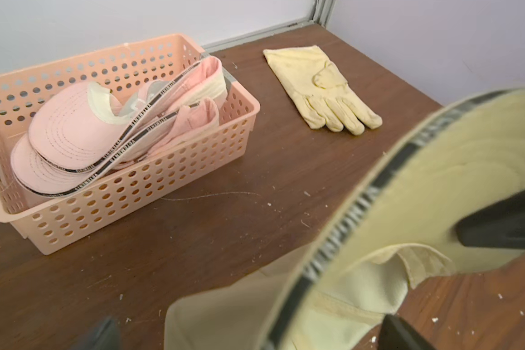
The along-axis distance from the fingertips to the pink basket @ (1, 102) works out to 0.298 metres.
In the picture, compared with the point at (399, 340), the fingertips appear higher.
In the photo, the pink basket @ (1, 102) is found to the left of the gripper.
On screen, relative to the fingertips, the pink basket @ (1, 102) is higher.
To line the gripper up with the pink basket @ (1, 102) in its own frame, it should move 0.299 metres to the left and 0.030 metres down.
